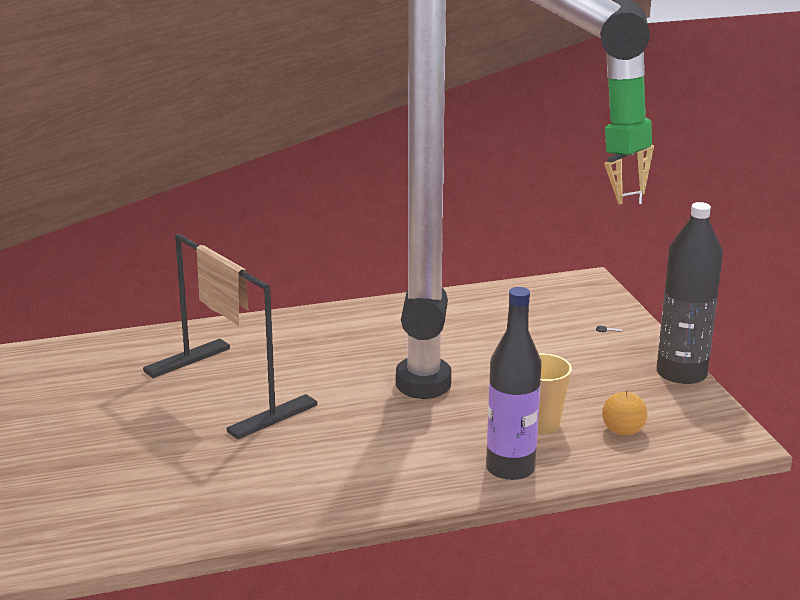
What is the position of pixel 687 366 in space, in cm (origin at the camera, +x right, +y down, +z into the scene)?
(48.8, 11.3, 228.4)

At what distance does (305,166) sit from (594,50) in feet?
6.700

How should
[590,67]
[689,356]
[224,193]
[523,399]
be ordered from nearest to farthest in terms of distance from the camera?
[523,399], [689,356], [224,193], [590,67]

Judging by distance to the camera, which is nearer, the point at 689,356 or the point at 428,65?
the point at 428,65

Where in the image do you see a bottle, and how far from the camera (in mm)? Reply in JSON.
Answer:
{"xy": [514, 395], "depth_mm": 1974}

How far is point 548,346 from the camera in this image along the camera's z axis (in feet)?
7.919

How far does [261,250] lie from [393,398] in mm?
2307

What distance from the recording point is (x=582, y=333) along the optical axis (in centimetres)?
245.8

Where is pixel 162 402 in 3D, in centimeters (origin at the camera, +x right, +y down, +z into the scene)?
(-39.5, 17.0, 223.5)

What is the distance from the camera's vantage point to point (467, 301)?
2.570 metres

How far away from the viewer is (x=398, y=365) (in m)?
2.280

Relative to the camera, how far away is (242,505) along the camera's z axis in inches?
77.91

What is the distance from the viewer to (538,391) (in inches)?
78.53

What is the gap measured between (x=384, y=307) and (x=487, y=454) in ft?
1.843

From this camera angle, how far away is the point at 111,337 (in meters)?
2.434

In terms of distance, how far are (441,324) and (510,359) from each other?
0.253 meters

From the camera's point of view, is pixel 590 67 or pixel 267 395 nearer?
pixel 267 395

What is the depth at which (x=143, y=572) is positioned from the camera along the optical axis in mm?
1848
